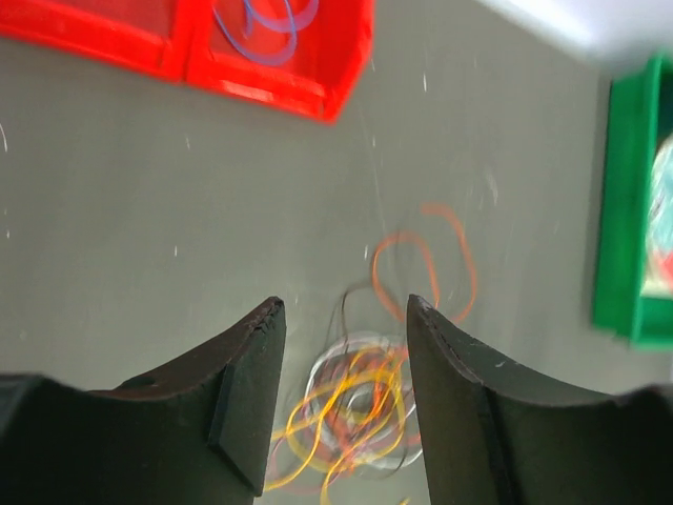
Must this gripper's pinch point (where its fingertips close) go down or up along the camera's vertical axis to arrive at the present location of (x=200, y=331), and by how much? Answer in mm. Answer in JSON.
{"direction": "down", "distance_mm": 43}

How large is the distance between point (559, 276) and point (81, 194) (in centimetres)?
52.2

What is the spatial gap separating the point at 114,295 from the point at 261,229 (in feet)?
0.397

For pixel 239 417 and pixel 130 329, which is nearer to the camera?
pixel 239 417

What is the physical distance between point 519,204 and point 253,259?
1.065 ft

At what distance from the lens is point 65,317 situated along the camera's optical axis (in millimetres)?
285

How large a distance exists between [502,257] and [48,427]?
48.5cm

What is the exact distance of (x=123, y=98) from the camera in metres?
0.298

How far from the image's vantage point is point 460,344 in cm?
9.6

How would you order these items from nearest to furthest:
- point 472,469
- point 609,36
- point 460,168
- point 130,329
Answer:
point 472,469
point 130,329
point 460,168
point 609,36

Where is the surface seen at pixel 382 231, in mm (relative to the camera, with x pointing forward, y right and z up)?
(400, 39, 21)

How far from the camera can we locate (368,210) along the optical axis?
0.393 metres

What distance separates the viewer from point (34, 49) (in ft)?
0.897

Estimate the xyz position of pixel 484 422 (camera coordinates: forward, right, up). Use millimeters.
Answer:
(64, 22, -26)

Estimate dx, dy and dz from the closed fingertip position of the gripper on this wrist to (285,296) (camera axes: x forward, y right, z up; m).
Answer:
(0.208, -0.050, -0.018)

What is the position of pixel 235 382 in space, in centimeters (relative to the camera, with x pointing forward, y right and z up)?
(8.4, -2.2, -2.7)

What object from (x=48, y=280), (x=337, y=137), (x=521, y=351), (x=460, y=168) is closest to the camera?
(x=48, y=280)

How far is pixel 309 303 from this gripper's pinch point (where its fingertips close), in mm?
222

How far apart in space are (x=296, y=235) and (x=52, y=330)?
0.630ft

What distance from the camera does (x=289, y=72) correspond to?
35.2 centimetres

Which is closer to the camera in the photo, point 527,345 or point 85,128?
point 85,128

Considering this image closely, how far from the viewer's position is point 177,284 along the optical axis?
31.8 cm

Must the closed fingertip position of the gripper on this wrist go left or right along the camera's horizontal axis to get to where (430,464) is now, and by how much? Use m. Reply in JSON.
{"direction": "right", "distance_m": 0.022}

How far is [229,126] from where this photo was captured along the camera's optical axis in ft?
1.092

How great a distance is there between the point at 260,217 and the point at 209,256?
0.052 meters

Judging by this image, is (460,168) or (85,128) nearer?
(85,128)

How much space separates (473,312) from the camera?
1.493 feet
